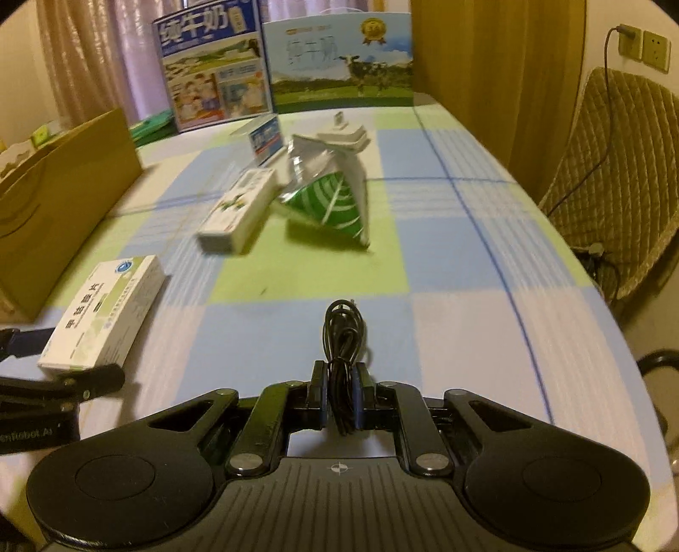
How far into the scene is pixel (152, 120), counting from the camera, in millimeters?
540 mm

How far into the scene is pixel (534, 118), counting from the camera, in millimeters?
647 mm

How far into the scene is pixel (206, 213), counting from the camera, in millimeters?
320 mm

